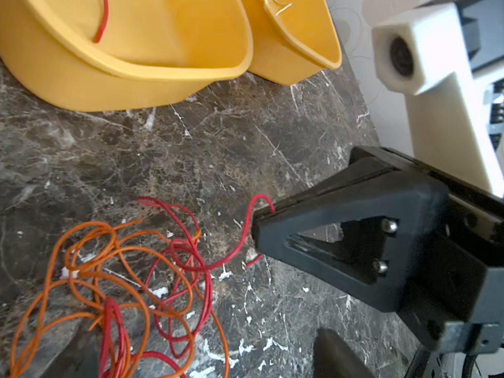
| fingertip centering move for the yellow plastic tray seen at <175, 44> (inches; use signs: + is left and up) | (1, 2) |
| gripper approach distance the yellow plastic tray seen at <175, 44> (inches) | 9 |
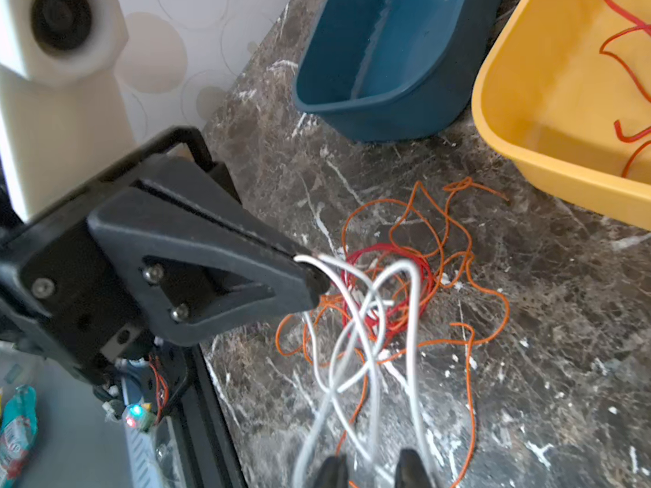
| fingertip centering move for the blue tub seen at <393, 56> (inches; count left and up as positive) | (-1, 3) |
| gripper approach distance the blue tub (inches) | 14 |
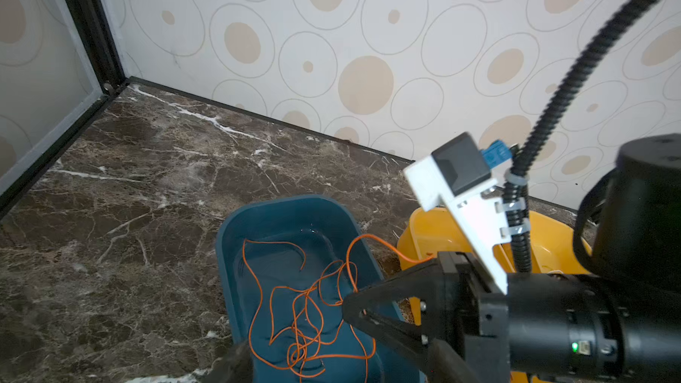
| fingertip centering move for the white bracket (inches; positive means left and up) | (-3, 1) |
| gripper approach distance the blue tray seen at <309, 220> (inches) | 10 |
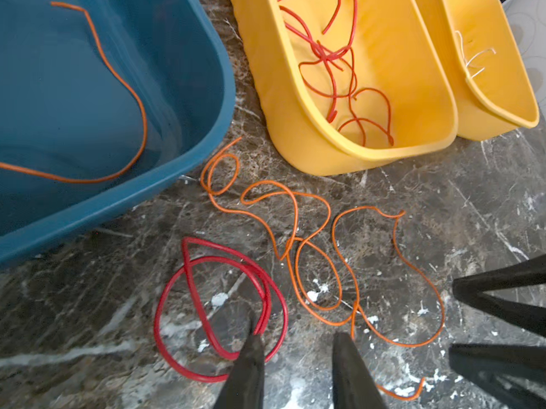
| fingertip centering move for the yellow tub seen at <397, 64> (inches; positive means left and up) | (-4, 3) |
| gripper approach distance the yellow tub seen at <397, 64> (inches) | 9 |
